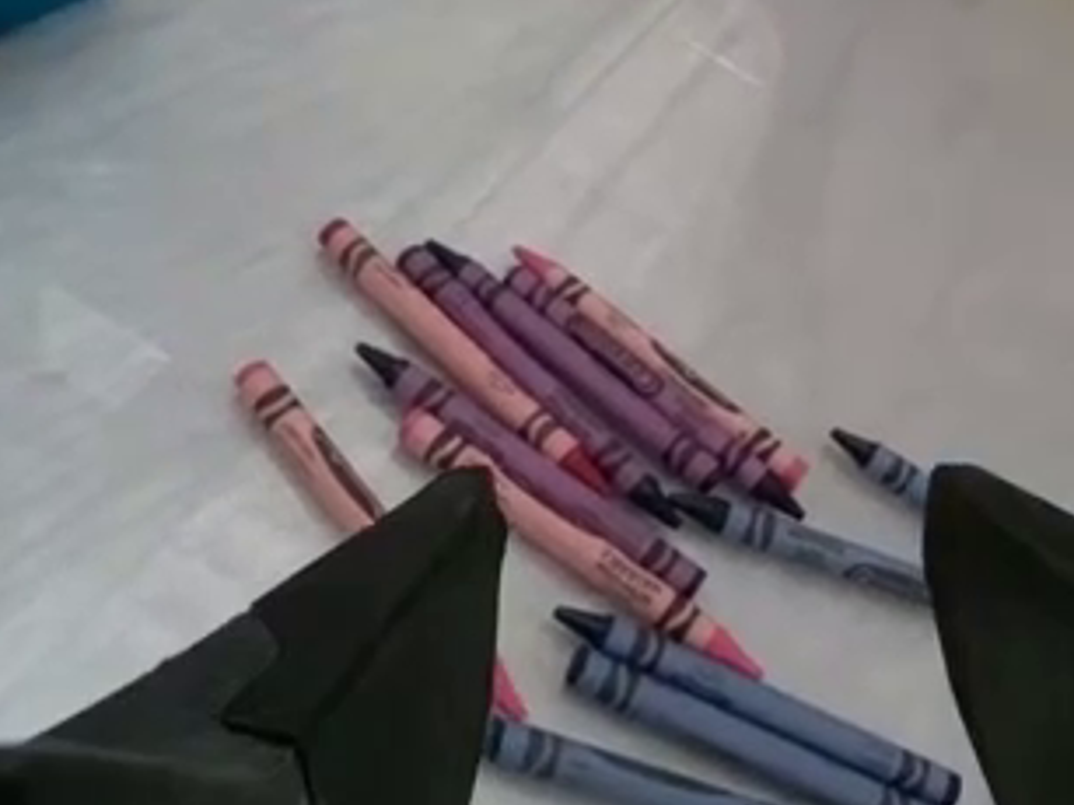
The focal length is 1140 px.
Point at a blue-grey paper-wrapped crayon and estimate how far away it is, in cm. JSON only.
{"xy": [617, 635], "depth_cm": 22.1}
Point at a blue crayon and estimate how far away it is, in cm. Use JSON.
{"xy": [523, 750], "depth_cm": 20.4}
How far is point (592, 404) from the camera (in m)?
0.26
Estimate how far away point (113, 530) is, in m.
0.21
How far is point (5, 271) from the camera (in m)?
0.24
